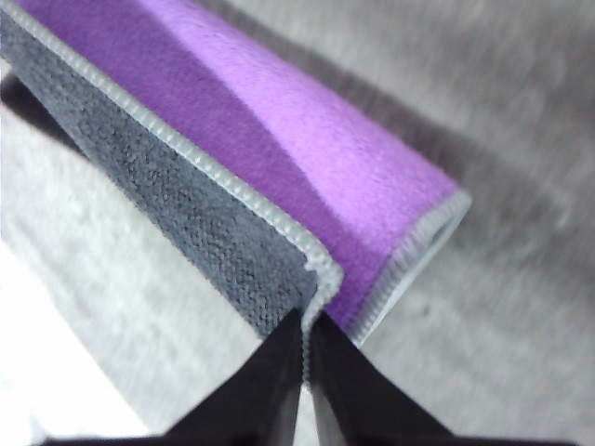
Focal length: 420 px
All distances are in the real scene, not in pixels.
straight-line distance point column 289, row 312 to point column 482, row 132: 8 cm.
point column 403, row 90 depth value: 14 cm.
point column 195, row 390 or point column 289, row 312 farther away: Point column 195, row 390.
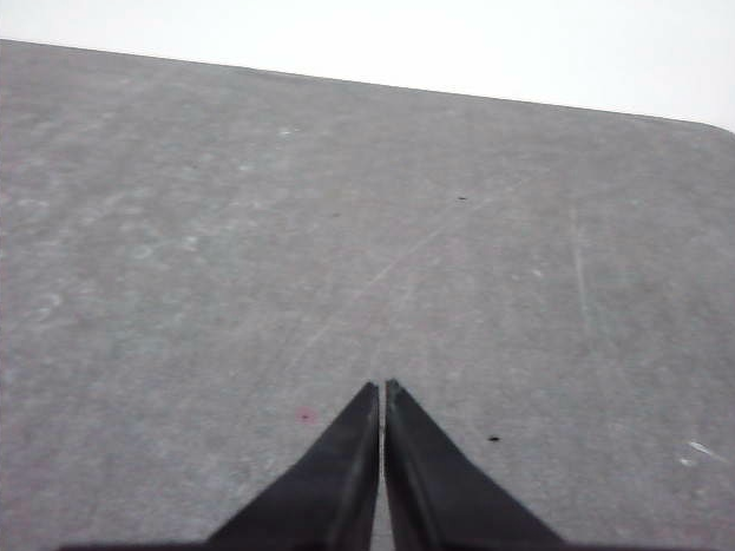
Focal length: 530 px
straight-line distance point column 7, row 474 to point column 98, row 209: 21 cm.
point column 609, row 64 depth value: 66 cm.
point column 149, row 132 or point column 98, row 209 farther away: Point column 149, row 132.
